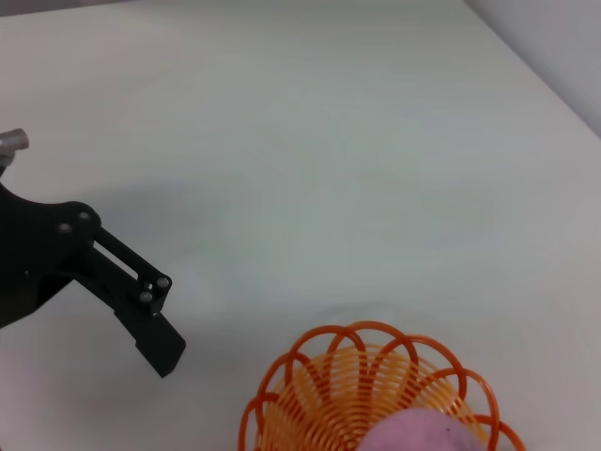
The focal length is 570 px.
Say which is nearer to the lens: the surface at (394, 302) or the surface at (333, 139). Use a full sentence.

Checking the surface at (394, 302) against the surface at (333, 139), the one with less depth is the surface at (394, 302).

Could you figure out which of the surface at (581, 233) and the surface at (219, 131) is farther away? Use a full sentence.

Given the surface at (581, 233) and the surface at (219, 131), the farther one from the lens is the surface at (219, 131).

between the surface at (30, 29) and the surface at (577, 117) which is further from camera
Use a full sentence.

Of the surface at (30, 29) and the surface at (577, 117), the more remote from the camera is the surface at (30, 29).

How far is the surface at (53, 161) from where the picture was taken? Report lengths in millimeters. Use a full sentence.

The range from the camera to the surface at (53, 161) is 426 millimetres.

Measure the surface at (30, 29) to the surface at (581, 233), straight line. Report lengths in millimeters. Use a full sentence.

The estimated distance from the surface at (581, 233) to the surface at (30, 29) is 518 millimetres.

